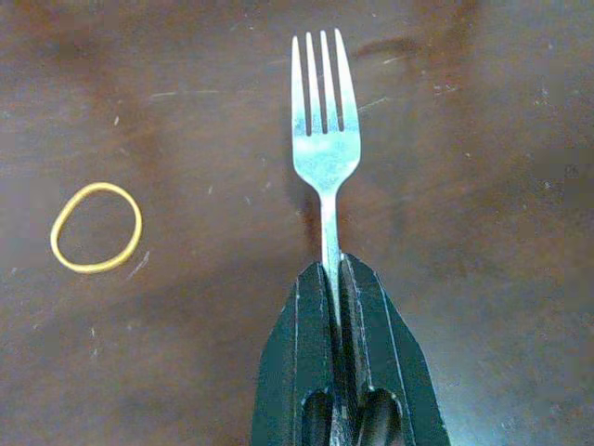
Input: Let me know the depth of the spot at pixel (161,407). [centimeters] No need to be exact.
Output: That's 14cm.
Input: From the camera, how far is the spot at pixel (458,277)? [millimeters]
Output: Somewhere near 150mm.
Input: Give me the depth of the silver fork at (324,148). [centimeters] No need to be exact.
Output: 12cm or so.
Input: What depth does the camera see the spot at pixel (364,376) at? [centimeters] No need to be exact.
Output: 7cm from the camera.
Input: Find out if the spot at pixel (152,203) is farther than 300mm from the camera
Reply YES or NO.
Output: NO
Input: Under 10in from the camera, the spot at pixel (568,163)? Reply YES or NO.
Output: YES
